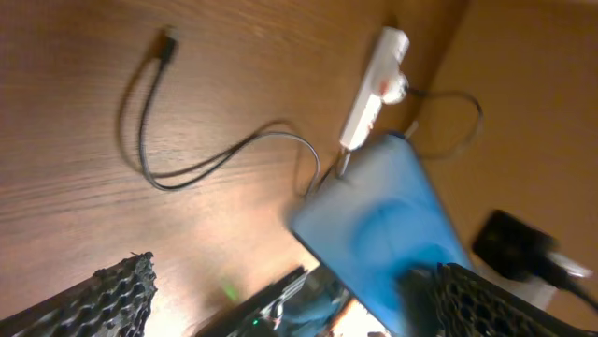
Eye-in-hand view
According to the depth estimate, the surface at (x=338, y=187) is 15.2 cm from the camera.
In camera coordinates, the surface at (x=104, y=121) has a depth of 22.2 cm.
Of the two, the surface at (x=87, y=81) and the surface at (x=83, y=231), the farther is the surface at (x=83, y=231).
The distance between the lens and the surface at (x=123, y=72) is 21.7 cm.
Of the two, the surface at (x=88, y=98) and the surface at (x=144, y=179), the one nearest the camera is the surface at (x=88, y=98).
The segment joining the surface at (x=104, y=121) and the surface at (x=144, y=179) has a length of 6.8 cm.
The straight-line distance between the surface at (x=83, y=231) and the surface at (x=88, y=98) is 11.6 cm.
